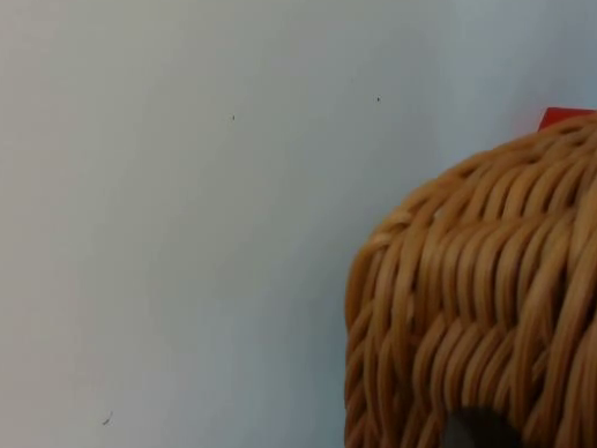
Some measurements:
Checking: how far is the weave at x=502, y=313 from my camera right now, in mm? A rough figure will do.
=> approx. 111 mm
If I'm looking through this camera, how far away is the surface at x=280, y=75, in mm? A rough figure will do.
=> approx. 306 mm
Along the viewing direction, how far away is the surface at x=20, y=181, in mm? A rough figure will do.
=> approx. 224 mm
